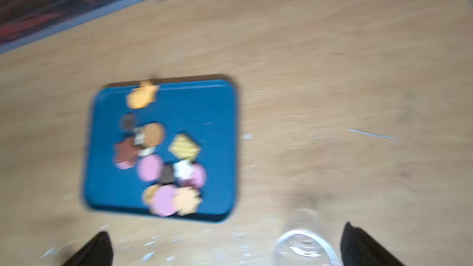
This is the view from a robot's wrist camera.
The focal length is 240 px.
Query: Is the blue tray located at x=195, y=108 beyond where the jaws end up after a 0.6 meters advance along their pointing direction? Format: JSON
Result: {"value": false}
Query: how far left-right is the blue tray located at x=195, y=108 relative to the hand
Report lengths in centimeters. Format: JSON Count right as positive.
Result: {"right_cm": -5.6}
